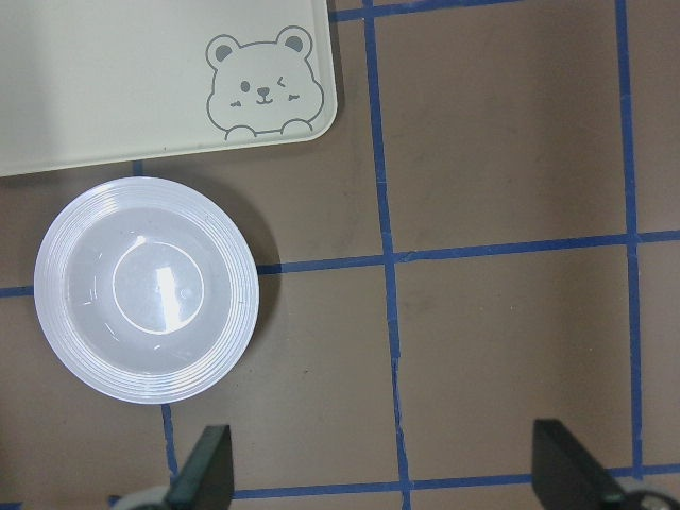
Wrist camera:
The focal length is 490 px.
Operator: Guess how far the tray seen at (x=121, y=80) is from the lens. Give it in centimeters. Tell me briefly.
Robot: 49.1 cm from the camera.
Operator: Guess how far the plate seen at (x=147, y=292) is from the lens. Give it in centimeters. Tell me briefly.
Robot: 50.6 cm from the camera.
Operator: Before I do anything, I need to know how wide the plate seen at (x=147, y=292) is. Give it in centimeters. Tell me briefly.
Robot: It measures about 22.2 cm.
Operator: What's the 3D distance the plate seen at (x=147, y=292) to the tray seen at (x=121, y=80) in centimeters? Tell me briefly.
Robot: Around 21.4 cm, point to point.
